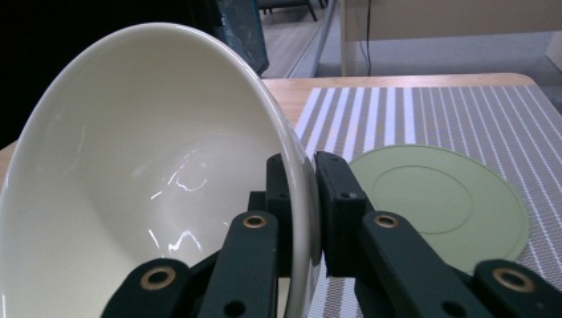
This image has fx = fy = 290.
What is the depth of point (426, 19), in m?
1.316
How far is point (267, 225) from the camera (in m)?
0.069
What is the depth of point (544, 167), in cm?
27.4
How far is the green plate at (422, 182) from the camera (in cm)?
25.4
